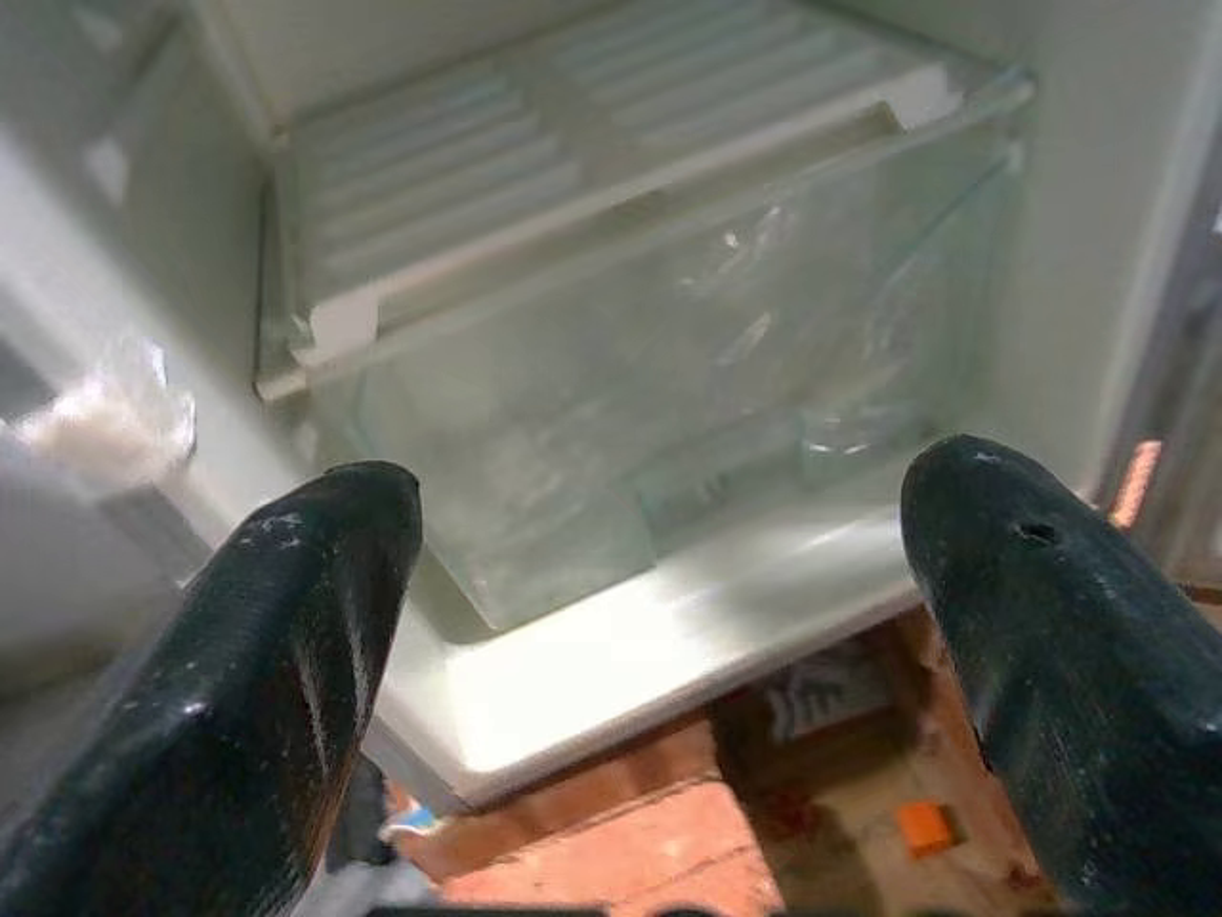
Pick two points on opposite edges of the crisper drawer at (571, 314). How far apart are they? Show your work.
Actual size ≈ 35.4 cm
Endpoints: (311, 411), (1013, 151)
Apparent size = √((1013 − 311)² + (411 − 151)²) = 749 px
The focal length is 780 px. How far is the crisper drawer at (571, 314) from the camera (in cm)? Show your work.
Depth = focal length × actual size ÷ apparent size = 780 × 35.4 ÷ 749 = 36.9 cm
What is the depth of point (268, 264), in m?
0.36
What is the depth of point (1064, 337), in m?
0.41
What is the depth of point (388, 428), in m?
0.36
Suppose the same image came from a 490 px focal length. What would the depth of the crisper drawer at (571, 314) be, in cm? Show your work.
Depth = focal length × actual size ÷ apparent size = 490 × 35.4 ÷ 749 = 23.2 cm
